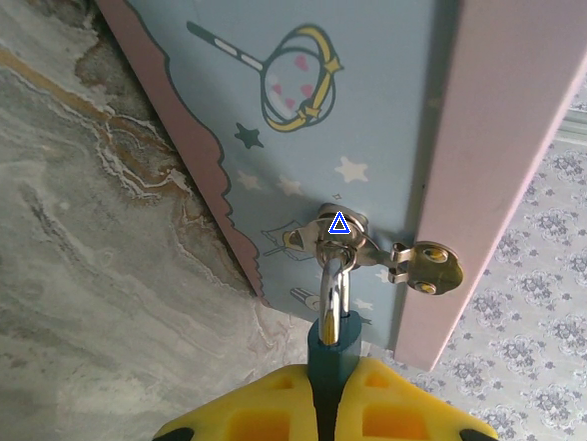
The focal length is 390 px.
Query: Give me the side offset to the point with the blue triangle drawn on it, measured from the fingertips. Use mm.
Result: 3 mm to the right
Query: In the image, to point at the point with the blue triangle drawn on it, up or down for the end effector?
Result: up
